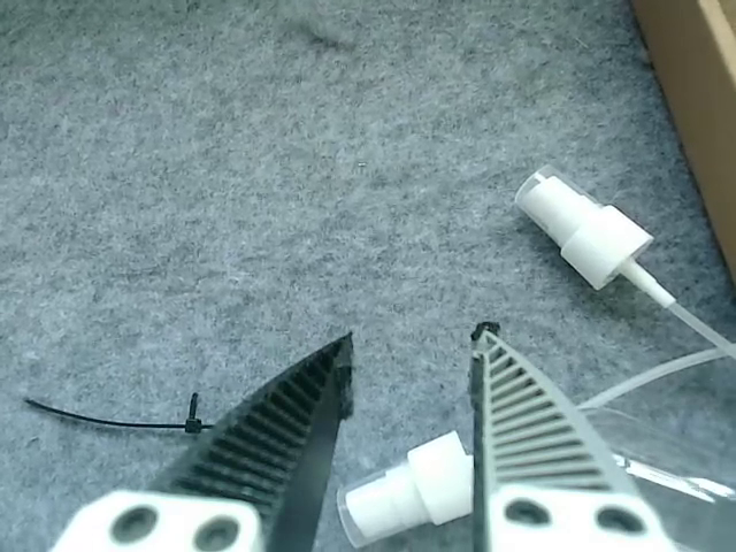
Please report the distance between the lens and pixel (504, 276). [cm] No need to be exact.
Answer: approximately 18 cm
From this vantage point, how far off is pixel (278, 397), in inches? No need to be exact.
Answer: approximately 4 in
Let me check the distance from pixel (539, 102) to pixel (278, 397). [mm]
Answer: approximately 155 mm
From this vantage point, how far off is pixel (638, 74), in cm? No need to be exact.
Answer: approximately 19 cm
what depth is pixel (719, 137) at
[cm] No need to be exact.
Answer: approximately 15 cm
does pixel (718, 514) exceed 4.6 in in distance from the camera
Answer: yes
